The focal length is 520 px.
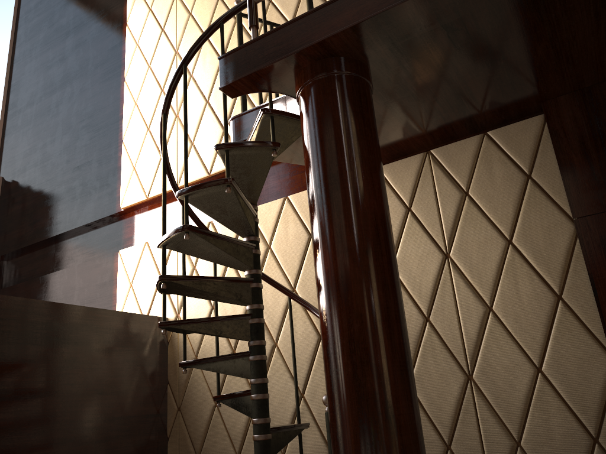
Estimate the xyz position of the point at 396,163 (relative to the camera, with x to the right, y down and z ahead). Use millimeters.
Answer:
(513, -350, 2889)

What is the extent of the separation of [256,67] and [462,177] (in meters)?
1.20

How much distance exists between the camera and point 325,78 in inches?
81.9

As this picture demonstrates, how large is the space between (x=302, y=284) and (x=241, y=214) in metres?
0.77

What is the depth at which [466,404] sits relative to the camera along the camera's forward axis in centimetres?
240

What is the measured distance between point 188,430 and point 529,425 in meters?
1.94

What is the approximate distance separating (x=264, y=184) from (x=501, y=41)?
1.79 metres

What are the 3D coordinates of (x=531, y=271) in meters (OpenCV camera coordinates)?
(1.04, 0.20, 2.39)

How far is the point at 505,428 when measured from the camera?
2291 mm

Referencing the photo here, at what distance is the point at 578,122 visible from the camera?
2439 mm

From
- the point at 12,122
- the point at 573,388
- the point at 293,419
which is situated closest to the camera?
the point at 573,388

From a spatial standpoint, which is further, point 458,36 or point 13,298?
point 13,298

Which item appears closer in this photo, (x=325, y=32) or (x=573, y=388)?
(x=325, y=32)

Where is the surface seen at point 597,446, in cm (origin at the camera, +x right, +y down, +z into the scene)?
(118, 88, 210)

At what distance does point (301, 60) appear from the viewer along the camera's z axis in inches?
82.5

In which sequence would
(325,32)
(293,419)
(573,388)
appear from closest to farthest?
(325,32) < (573,388) < (293,419)

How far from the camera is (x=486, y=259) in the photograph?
251 cm

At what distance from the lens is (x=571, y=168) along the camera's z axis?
240 centimetres

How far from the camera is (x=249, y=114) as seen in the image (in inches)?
106

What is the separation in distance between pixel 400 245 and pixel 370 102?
0.91 metres

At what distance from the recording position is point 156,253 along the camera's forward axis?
12.1 ft

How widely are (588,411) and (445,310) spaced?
0.71 meters
